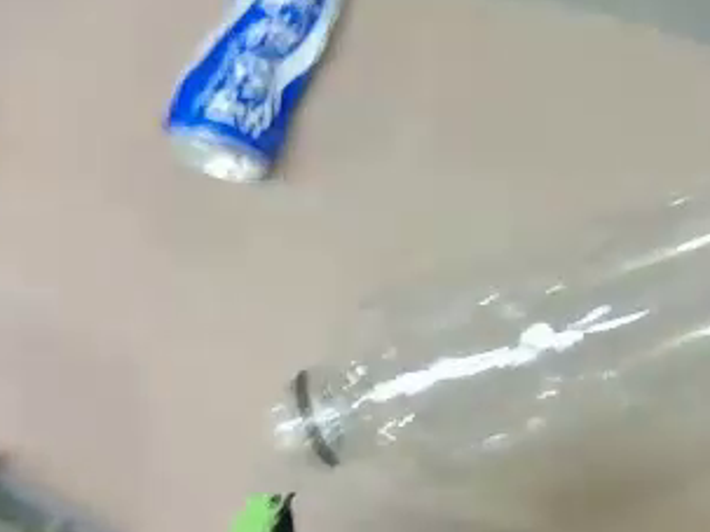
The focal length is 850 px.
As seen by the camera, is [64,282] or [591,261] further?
[64,282]

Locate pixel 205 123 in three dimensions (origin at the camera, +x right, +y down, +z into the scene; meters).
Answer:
(-0.066, -0.061, 0.360)

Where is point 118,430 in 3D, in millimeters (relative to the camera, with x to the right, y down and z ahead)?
(-118, 79, 400)

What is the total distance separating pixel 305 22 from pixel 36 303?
0.652 feet

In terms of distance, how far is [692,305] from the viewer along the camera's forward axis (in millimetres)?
349

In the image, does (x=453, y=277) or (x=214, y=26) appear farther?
(x=214, y=26)

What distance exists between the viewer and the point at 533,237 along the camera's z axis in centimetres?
37.1

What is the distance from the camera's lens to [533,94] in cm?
38.3

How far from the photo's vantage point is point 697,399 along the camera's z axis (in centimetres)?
34.2

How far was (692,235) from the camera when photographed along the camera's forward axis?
354 mm

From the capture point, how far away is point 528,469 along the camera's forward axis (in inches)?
13.92

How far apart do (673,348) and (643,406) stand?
0.096 feet

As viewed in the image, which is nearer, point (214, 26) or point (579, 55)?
point (579, 55)

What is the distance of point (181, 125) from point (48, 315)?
133mm

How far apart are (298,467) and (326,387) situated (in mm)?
39

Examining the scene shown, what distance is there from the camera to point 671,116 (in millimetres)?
366

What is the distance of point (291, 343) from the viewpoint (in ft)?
1.271

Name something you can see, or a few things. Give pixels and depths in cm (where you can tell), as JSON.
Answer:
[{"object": "blue can", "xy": [256, 38], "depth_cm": 37.3}, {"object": "clear bottle", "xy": [556, 331]}]
